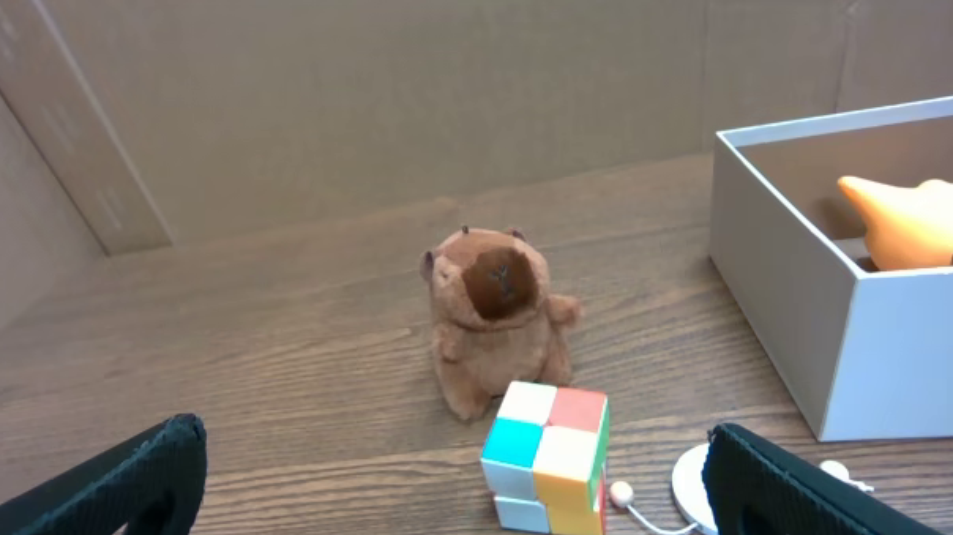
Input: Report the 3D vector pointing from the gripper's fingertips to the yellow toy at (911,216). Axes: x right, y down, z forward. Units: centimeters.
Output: 27.8, -6.0, 21.6
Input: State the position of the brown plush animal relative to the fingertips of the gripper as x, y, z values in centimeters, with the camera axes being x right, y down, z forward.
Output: 2.3, -0.1, 18.4
